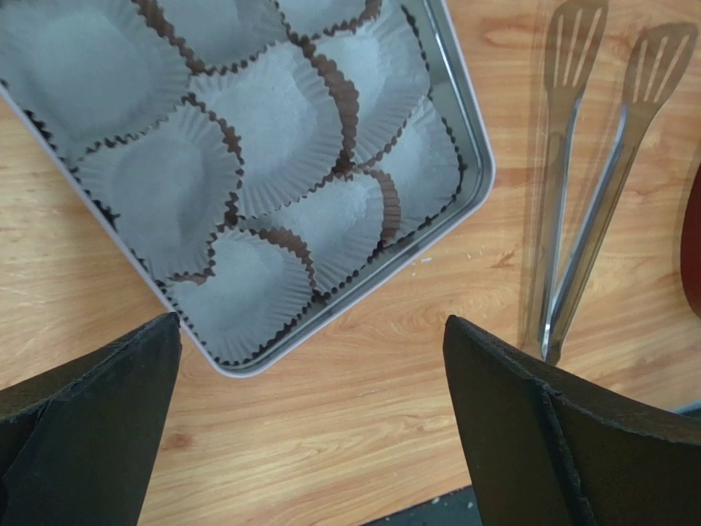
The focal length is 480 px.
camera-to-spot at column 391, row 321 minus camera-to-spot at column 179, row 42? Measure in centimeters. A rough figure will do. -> My estimate is 13 cm.
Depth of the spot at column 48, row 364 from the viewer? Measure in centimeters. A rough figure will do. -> Looks like 23 cm.
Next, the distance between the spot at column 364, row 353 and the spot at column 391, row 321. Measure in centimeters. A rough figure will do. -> That's roughly 3 cm.
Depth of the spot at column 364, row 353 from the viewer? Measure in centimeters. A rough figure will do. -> The camera is 33 cm from the spot at column 364, row 353.
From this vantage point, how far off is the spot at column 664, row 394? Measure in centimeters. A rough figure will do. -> Close to 55 cm.
